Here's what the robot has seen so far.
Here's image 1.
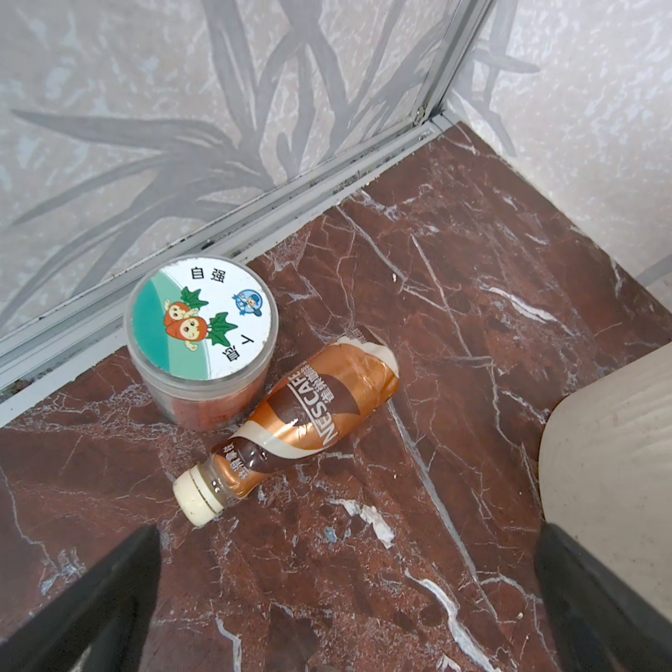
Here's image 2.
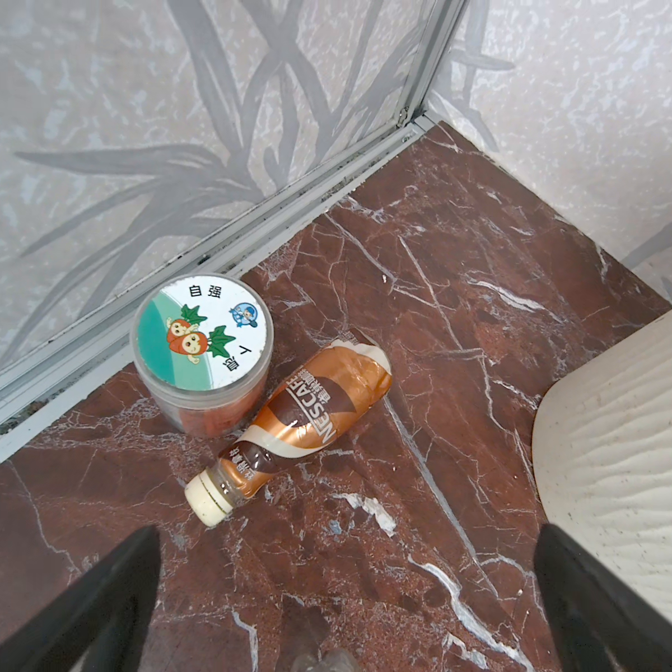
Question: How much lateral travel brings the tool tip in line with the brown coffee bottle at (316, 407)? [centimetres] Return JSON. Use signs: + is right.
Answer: {"right_cm": -1.8}

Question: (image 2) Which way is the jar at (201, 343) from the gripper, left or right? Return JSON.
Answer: {"answer": "left"}

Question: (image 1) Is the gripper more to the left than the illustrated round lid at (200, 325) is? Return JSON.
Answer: {"answer": false}

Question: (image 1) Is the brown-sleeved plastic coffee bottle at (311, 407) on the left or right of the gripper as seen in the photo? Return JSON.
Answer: {"answer": "left"}

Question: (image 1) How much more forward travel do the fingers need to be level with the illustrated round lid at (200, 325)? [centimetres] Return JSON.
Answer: {"answer_cm": 13.3}

